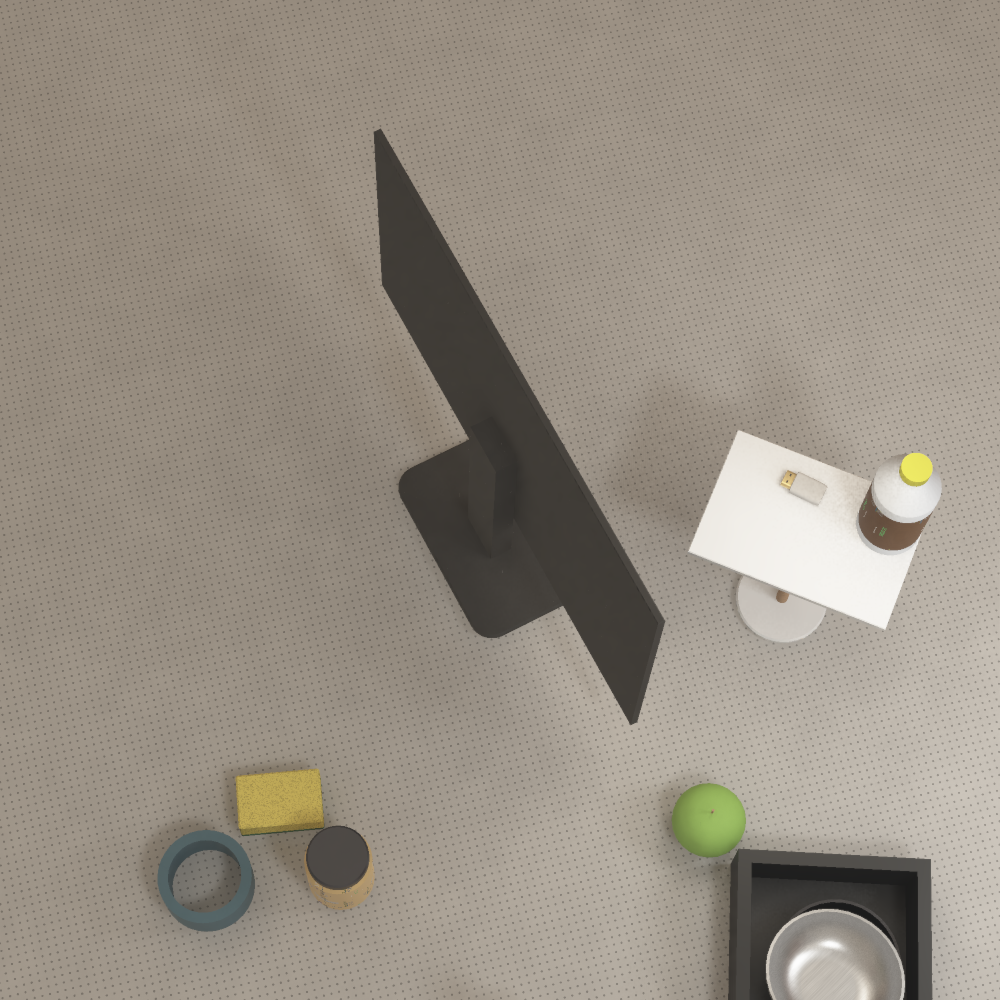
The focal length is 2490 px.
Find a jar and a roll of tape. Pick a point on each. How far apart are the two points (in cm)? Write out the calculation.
Jar: pixel (339, 867), depth ~ 253.4 cm
Roll of tape: pixel (190, 848), depth ~ 262.0 cm
Offset in the image plane ~ 16.2 cm
Depth offset = 262.0 - 253.4 = 8.6 cm
Total distance = sqrt(offset in the image plane**2 + depth offset**2) = sqrt(16.2**2 + 8.6**2) = 18.3 cm
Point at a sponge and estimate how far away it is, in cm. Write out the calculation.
Location: (279, 802)
Opposite edges: (237, 806), (321, 798)
Apparent size = sqrt((321 - 237)**2 + (806 - 798)**2) = 84 px
Physical size ~ 8.8 cm
Distance = focal length * physical size / apparent size = 2490 * 8.8 / 84 = 260.9 cm
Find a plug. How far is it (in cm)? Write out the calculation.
Location: (804, 487)
Opposite edges: (784, 477), (822, 495)
Apparent size = sqrt((822 - 784)**2 + (495 - 477)**2) = 42 px
Physical size ~ 4.3 cm
Distance = focal length * physical size / apparent size = 2490 * 4.3 / 42 = 254.9 cm
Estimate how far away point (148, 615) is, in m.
2.737
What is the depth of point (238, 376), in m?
2.837
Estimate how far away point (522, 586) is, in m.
2.747
